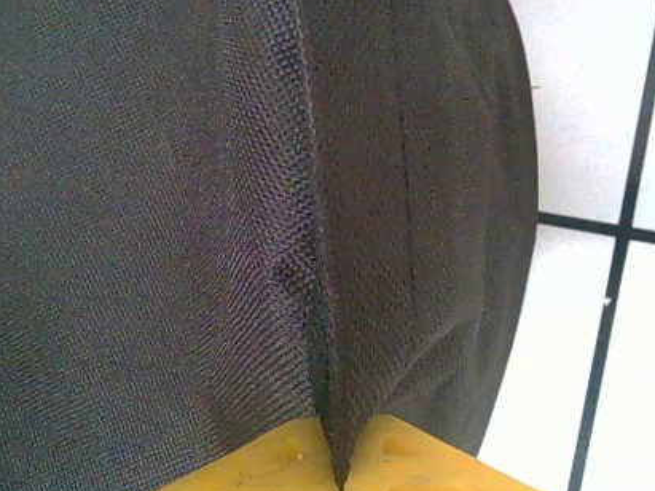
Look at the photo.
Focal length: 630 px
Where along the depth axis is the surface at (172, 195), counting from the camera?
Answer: 15.5 cm
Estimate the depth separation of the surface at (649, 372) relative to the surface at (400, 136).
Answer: 10.3 cm
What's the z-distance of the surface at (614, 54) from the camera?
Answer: 19.9 cm
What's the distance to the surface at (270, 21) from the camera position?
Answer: 8.5 cm
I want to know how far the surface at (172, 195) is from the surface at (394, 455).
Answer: 9.8 cm
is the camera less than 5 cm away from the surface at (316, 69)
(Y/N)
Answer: N
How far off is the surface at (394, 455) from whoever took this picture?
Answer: 7.9 cm
